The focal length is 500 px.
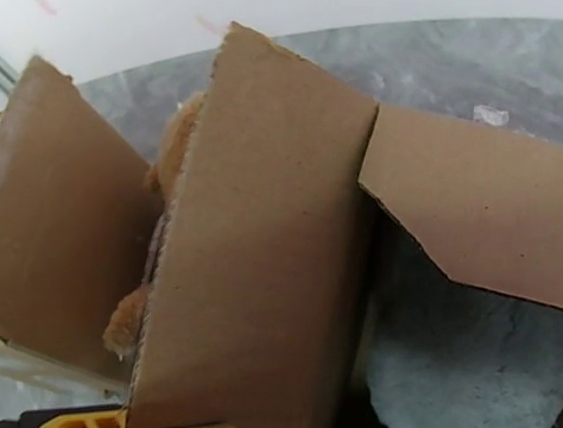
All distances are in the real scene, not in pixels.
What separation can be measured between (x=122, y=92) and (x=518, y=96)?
0.517 metres

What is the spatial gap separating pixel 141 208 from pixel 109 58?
33.1 cm

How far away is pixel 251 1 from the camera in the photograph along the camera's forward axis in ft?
1.852

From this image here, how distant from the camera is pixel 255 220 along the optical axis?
0.153 metres

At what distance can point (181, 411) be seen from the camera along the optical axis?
14.1 cm

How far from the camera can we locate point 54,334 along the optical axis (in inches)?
13.75

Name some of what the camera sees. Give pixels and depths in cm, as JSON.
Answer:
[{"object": "grey soft toy", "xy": [469, 363], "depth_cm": 19.3}]

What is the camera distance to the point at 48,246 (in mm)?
359

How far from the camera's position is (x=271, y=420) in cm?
16.1

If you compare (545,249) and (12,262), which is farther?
(12,262)

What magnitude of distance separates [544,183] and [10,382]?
0.593m

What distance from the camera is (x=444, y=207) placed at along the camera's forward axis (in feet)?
0.479

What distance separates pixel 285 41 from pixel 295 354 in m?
0.505

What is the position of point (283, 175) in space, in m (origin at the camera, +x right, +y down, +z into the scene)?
(0.001, -0.012, 0.157)

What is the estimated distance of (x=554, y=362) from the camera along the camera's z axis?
18.9 centimetres

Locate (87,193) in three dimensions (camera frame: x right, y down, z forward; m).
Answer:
(-0.169, -0.021, 0.414)

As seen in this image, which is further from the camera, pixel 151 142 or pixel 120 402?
pixel 151 142

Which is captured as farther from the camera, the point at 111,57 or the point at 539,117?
the point at 111,57
